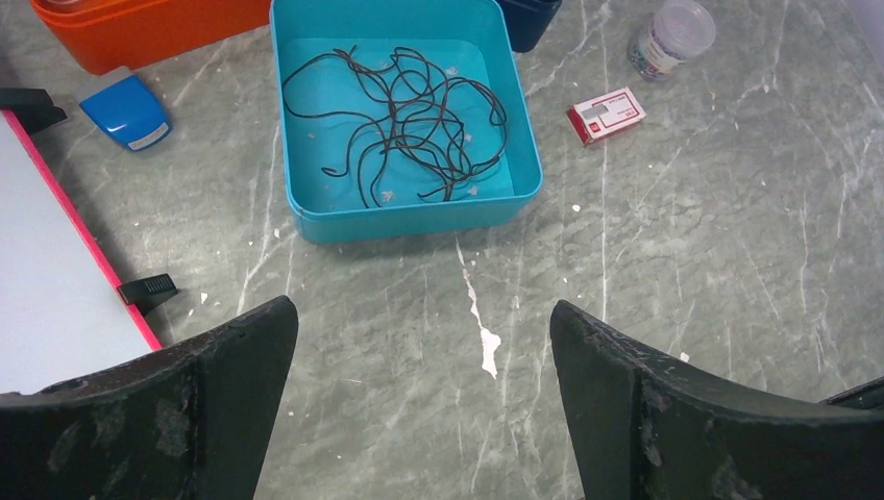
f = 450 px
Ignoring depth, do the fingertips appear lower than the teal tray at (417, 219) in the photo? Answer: yes
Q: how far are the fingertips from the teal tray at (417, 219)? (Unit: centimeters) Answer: 18.4cm
